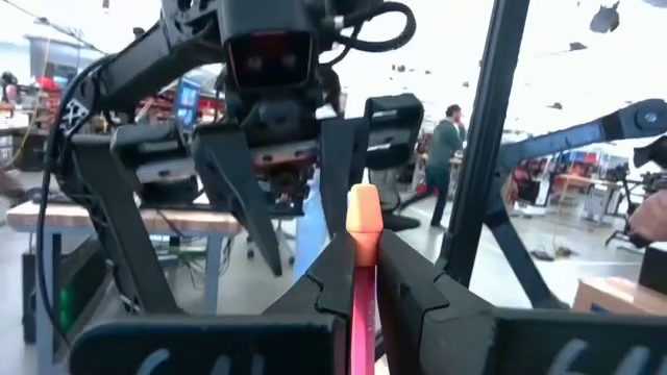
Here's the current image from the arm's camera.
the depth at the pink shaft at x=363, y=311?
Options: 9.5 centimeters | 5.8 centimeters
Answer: 9.5 centimeters
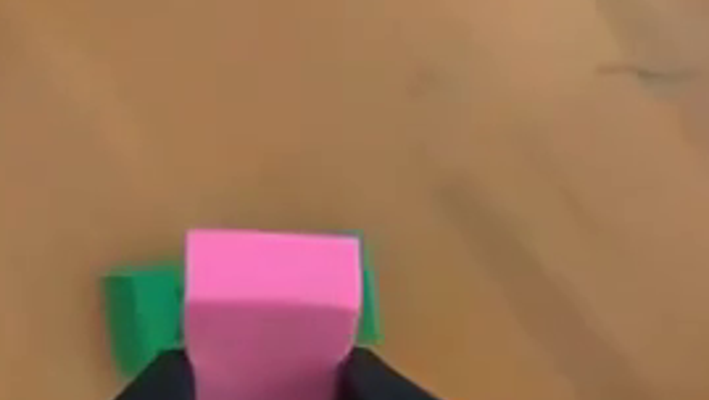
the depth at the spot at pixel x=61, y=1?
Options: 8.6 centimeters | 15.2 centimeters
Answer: 15.2 centimeters
